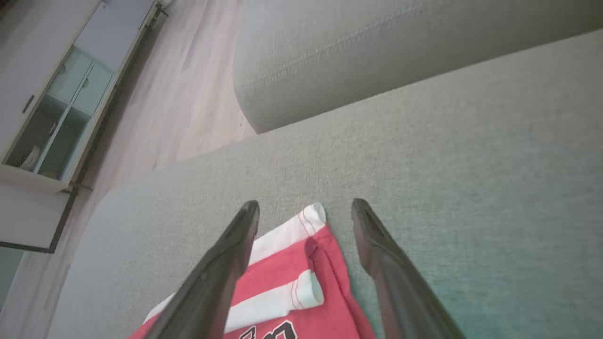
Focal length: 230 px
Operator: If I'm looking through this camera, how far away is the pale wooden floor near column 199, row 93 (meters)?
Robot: 1.280 meters.
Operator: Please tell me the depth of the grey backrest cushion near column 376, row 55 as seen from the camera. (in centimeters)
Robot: 31.9 centimeters.
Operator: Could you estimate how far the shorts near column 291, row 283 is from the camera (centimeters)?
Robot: 15.8 centimeters.
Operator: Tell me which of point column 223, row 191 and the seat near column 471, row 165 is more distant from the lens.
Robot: Point column 223, row 191.
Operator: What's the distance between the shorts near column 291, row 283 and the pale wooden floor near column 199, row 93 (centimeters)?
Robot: 138.8 centimeters.
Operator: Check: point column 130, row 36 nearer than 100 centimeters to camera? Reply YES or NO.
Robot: NO.
